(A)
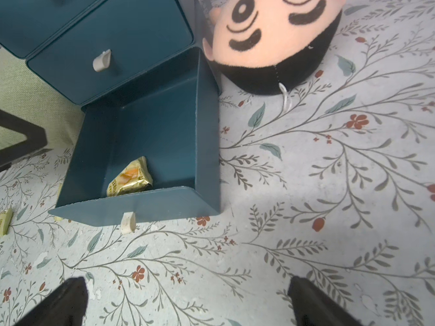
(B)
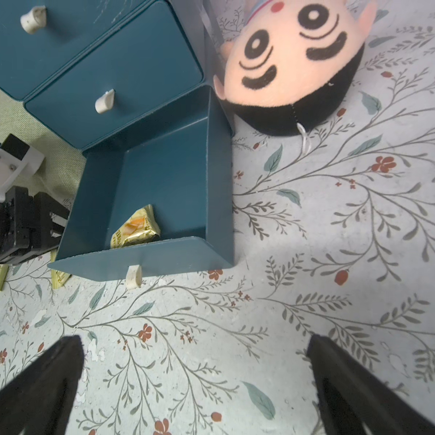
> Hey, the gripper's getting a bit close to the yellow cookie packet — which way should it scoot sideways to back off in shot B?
Right
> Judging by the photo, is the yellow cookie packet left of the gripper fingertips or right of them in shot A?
Left
